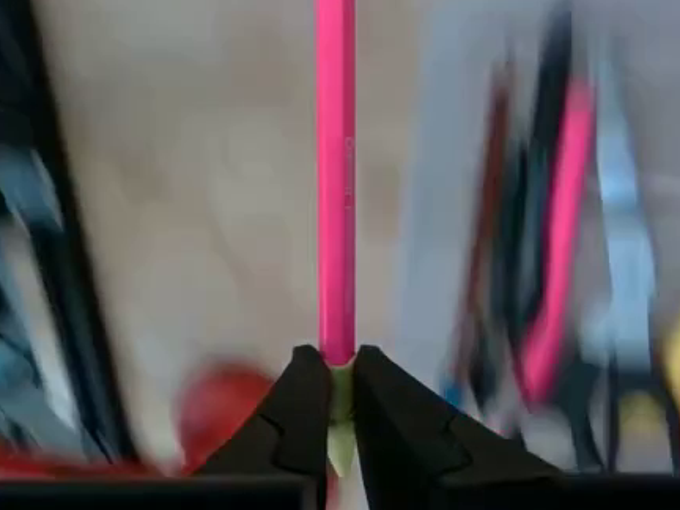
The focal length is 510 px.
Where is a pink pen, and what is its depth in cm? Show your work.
Position in the image: (542, 342)
Edge pixels: (532, 401), (587, 85)
Span in the image = sqrt((587 - 532)^2 + (401 - 85)^2) = 321 px
Physical span ≈ 13.8 cm
Distance from the camera = focal length * physical span / span in the image = 510 * 13.8 / 321 = 21.9 cm
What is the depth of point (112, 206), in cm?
41.2
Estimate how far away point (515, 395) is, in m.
0.242
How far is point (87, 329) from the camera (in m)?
0.484
